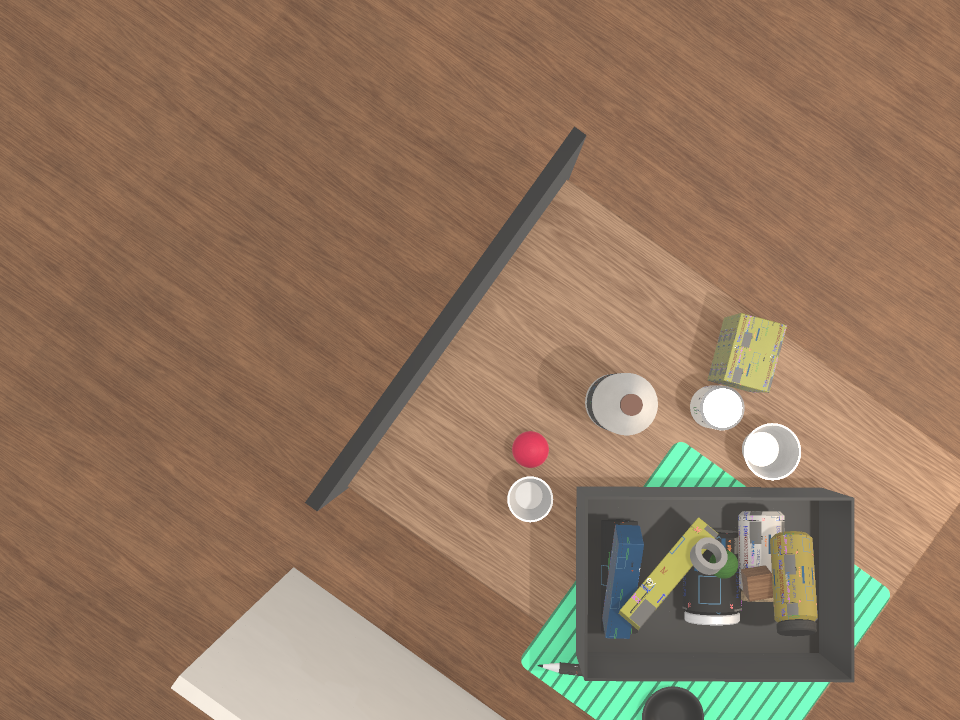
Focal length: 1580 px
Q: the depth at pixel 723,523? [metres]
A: About 2.45 metres.
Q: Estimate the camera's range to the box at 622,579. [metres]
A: About 2.30 metres.
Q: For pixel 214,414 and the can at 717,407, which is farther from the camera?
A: Pixel 214,414.
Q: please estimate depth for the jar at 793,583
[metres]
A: About 2.24 metres.
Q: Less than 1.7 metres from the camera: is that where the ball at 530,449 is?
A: No.
